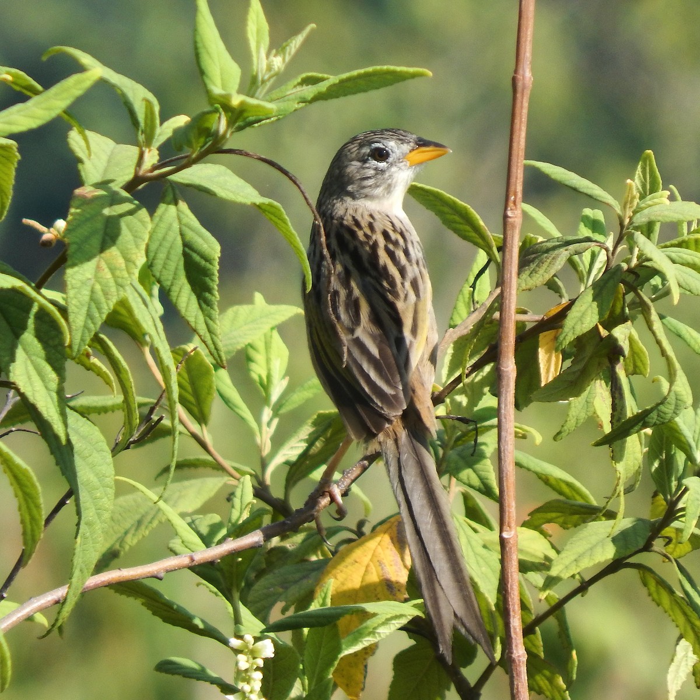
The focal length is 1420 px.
the bird at (387, 351) z-depth	45.7 cm
the bird at (387, 351) span across	4.0 cm
the bird at (387, 351) longest dimension	17.5 cm
